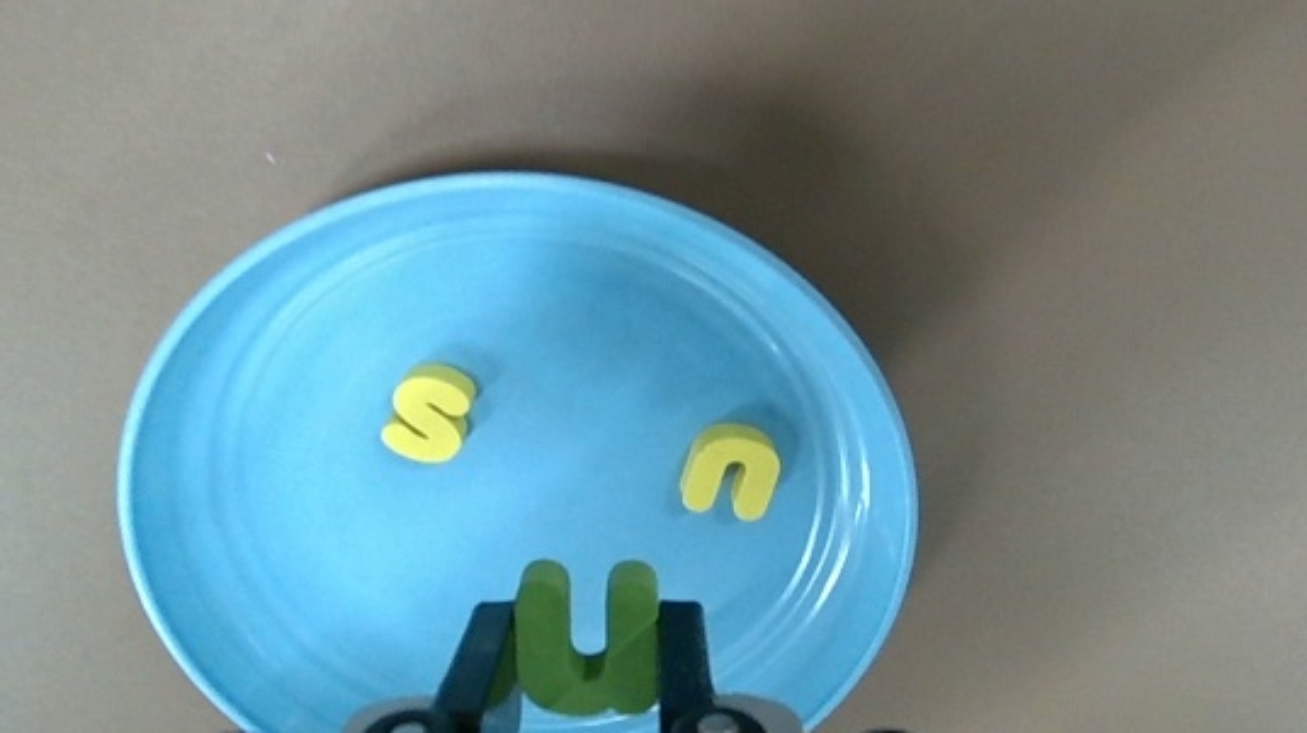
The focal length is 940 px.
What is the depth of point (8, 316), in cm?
23.4
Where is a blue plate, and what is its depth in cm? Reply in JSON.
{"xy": [309, 566], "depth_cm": 25.5}
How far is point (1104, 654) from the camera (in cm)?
28.7
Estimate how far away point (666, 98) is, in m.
0.217
